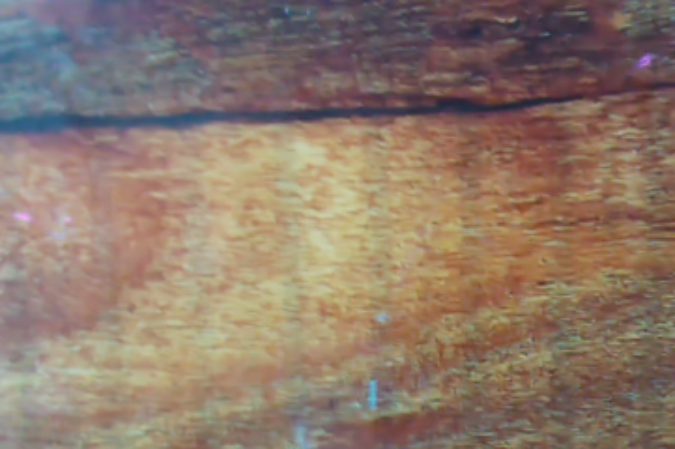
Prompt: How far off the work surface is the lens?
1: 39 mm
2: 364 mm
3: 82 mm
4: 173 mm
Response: 2

